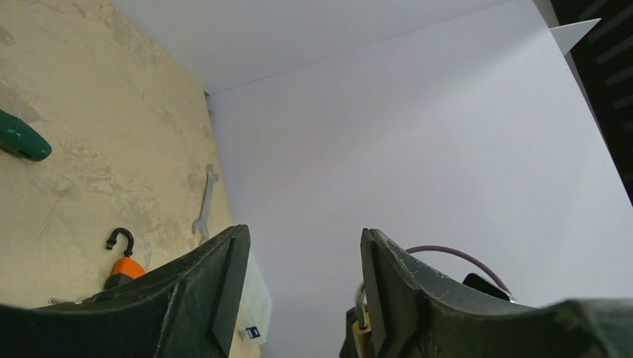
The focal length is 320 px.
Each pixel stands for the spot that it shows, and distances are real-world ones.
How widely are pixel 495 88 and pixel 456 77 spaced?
0.328ft

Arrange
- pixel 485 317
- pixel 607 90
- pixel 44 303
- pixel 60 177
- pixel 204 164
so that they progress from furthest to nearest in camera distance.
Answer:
pixel 607 90 → pixel 204 164 → pixel 60 177 → pixel 44 303 → pixel 485 317

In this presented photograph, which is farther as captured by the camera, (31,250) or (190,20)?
(190,20)

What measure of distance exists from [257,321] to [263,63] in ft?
2.07

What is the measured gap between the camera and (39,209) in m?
0.31

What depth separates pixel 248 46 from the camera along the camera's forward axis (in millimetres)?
760

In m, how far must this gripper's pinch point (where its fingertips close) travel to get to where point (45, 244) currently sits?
0.31

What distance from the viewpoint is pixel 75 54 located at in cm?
42.0

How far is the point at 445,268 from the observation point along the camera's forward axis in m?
0.76

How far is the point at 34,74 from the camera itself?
1.152ft

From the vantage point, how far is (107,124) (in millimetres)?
446

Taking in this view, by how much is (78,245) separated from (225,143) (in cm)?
57.1

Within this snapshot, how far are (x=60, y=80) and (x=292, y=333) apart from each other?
2.257 ft

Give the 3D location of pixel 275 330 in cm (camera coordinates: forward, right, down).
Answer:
(79.7, -11.4, 37.0)

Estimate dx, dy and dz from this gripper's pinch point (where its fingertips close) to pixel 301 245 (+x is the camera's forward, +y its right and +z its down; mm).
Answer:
(671, -42, 139)

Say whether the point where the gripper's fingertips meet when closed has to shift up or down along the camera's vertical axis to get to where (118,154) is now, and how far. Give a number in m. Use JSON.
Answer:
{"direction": "up", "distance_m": 0.063}

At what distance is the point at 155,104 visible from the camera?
588mm

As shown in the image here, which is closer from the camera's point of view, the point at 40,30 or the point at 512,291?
the point at 40,30

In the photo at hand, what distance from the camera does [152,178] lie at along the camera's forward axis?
0.52 meters

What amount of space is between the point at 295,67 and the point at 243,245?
841 millimetres

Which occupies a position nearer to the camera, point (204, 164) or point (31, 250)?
point (31, 250)

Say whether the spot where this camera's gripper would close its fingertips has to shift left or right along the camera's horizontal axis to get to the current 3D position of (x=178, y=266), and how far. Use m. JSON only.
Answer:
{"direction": "left", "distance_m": 0.034}

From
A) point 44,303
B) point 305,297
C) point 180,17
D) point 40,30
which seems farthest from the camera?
point 305,297

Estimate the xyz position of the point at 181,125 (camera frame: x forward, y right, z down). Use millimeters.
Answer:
(670, -295, -118)

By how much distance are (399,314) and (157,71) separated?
69.4 centimetres

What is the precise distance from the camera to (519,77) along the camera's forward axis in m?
0.82

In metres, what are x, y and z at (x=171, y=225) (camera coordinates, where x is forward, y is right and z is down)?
(0.532, -0.251, 0.073)
